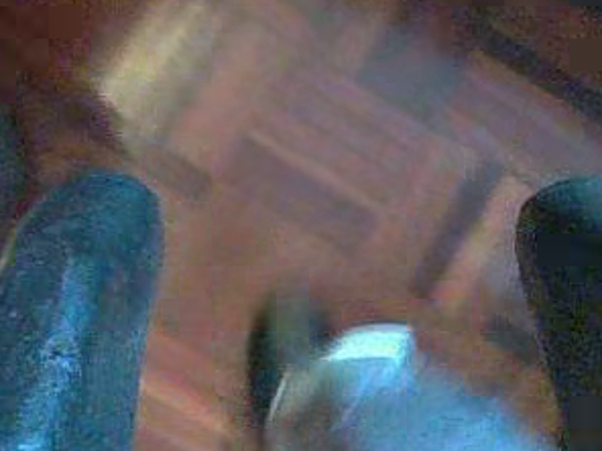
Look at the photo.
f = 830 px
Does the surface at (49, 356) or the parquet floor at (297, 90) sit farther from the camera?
parquet floor at (297, 90)
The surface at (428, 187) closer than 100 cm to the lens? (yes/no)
Yes
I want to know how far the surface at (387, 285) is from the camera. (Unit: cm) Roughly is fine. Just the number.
66
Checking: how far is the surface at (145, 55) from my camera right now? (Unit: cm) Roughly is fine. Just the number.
63
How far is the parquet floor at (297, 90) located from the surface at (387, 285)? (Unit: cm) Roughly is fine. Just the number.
17
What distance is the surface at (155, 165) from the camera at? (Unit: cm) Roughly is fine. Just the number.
64
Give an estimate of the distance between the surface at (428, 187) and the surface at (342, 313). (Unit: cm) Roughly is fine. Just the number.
12
